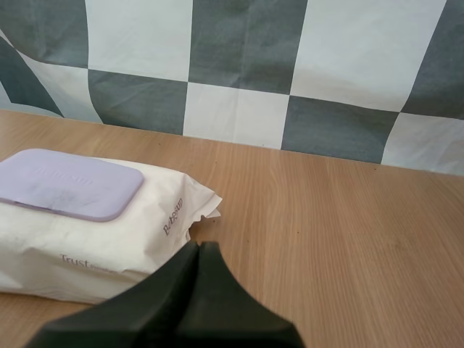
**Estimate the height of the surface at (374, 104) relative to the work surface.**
3.4 inches

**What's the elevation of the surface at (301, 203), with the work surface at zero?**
0.0 inches

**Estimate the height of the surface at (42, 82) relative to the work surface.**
1.8 inches

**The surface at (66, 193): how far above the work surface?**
3.0 inches

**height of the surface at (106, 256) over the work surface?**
2.6 inches

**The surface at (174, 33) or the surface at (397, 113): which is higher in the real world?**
the surface at (174, 33)

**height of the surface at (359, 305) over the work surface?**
0.0 inches

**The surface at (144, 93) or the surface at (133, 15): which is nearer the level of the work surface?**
the surface at (144, 93)

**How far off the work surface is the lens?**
8.5 inches

